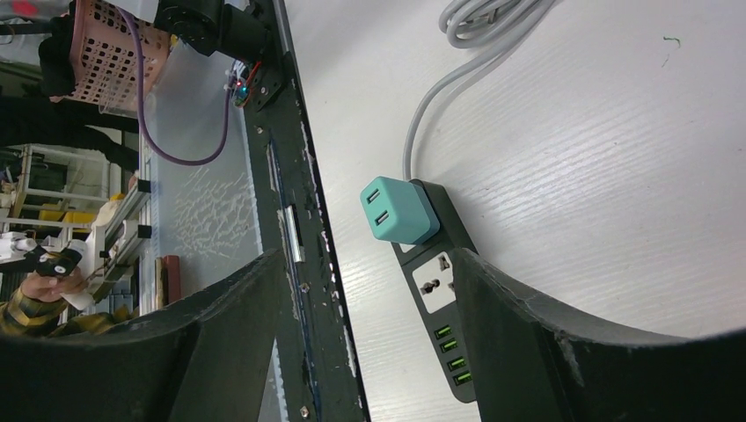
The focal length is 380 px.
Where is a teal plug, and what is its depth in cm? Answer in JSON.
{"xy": [402, 220], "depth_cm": 24.2}
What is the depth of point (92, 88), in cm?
83.3
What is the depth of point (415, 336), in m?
0.312
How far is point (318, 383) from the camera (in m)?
0.383
